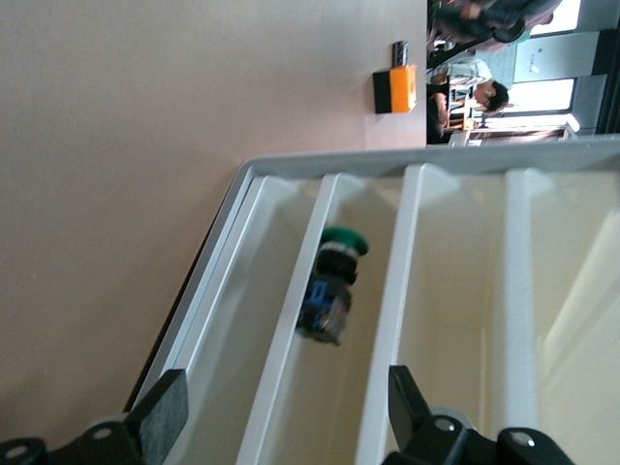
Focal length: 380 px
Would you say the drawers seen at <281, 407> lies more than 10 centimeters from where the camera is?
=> yep
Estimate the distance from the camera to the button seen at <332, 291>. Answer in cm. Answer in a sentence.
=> The picture puts the button seen at <332, 291> at a depth of 25.0 centimeters.
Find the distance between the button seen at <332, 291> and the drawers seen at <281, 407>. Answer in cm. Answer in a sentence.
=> The button seen at <332, 291> and the drawers seen at <281, 407> are 7.8 centimeters apart.
